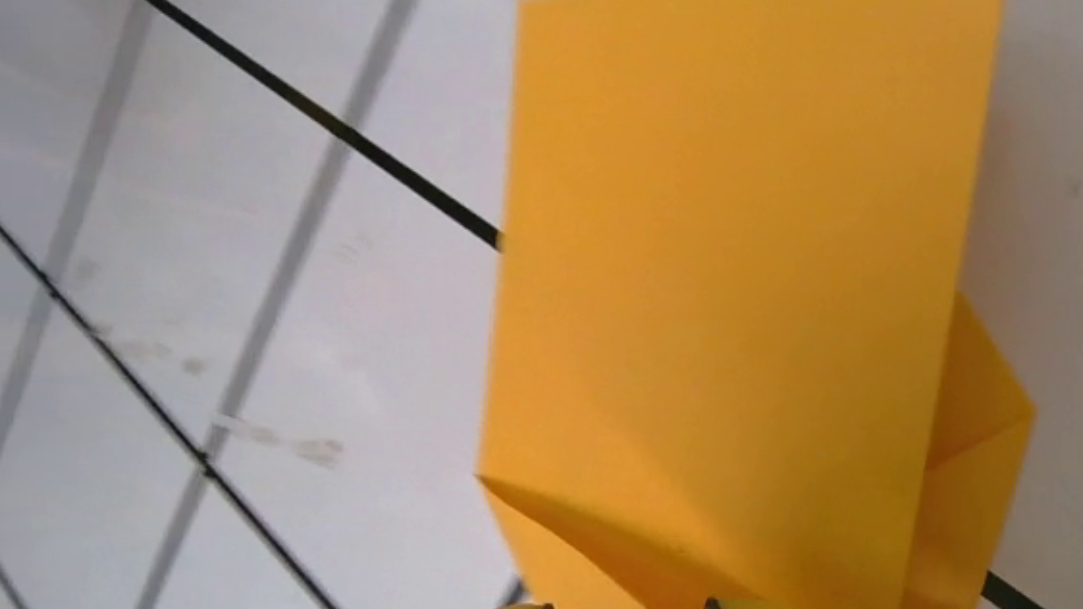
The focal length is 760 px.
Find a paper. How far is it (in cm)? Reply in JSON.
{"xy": [750, 278], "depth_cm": 11.4}
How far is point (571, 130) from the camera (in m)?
0.138
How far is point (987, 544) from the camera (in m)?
0.117
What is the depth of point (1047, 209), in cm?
11.5
